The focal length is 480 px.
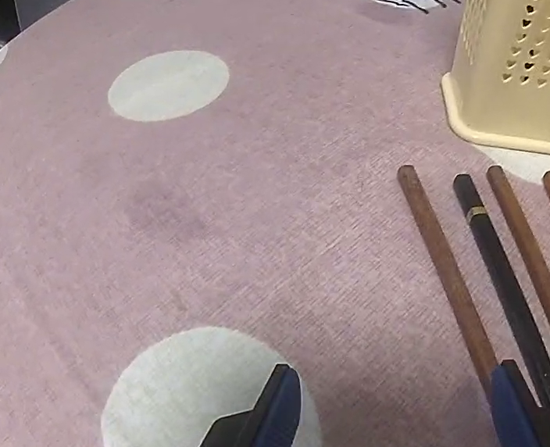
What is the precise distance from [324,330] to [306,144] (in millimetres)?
93

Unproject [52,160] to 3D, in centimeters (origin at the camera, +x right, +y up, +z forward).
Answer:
(-11.0, 3.1, 21.5)

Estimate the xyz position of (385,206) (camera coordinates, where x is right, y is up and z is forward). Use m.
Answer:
(0.044, 0.007, 0.186)

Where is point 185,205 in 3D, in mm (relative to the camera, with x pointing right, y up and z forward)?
(-36, 7, 191)

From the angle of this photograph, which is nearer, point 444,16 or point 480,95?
point 480,95

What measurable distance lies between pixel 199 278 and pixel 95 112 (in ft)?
0.415

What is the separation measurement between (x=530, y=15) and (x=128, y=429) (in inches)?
8.26

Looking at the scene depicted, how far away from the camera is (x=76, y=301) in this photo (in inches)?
6.41

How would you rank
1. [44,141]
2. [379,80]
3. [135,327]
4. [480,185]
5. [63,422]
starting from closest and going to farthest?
[63,422]
[135,327]
[480,185]
[44,141]
[379,80]

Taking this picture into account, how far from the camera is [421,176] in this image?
0.198 meters

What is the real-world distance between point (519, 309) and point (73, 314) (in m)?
0.158

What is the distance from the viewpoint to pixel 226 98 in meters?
0.240

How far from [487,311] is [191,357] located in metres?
0.101

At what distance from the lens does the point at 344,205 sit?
0.614 ft

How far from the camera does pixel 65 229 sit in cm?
18.6

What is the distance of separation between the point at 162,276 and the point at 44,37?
0.254 m

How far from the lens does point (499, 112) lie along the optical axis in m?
0.203

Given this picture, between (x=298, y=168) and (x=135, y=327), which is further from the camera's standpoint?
(x=298, y=168)

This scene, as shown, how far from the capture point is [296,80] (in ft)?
0.816

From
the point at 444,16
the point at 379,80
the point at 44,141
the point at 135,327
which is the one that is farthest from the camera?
the point at 444,16

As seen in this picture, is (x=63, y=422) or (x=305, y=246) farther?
(x=305, y=246)

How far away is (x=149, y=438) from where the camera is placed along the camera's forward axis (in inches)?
5.10

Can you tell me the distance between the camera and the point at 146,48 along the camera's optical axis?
282 millimetres
